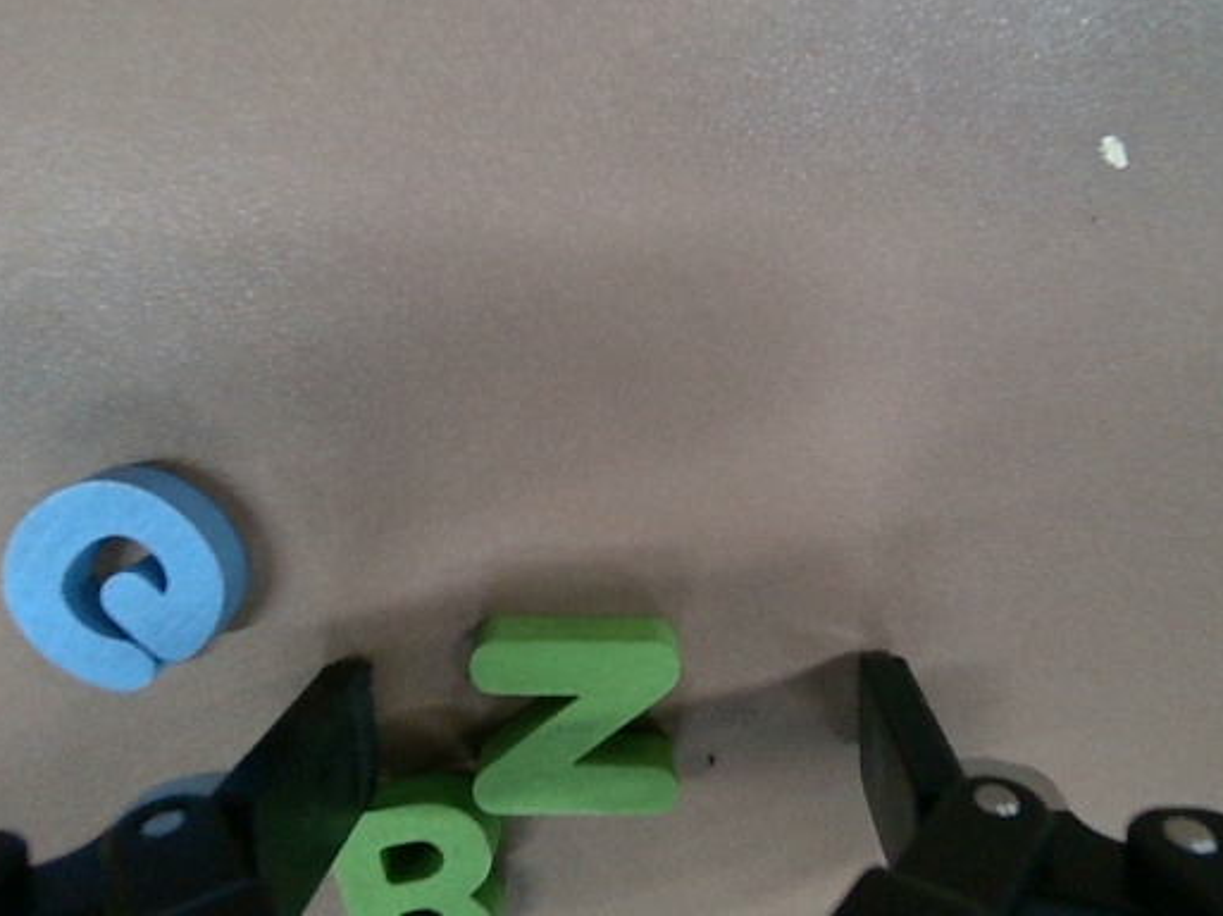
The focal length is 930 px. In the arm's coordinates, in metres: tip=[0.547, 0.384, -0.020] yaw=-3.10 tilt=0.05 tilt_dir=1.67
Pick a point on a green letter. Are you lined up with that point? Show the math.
Green letter: pixel (563, 759)
Where the gripper would land: (616, 683)
Error right in the image ≈ -0.007 m
Error up in the image ≈ 0.000 m
Image right, in the arm's axes = (cos(yaw), sin(yaw)) = (cos(-3.10), sin(-3.10)) = (-0.999, -0.042)
Image up, in the arm's axes = (-sin(yaw), cos(yaw)) = (0.042, -0.999)
Move = error right × image right + error up × image up = -0.007 × (-0.999, -0.042) + 0.000 × (0.042, -0.999) = (0.007, 0.000) m
New position = tip + move = (0.547, 0.384) + (0.007, 0.000) = (0.554, 0.384) m
Distance to move = √(0.007² + 0.000²) = 0.007 m
Lined up (within 0.02 m)? 0.007 < 0.02, so yes
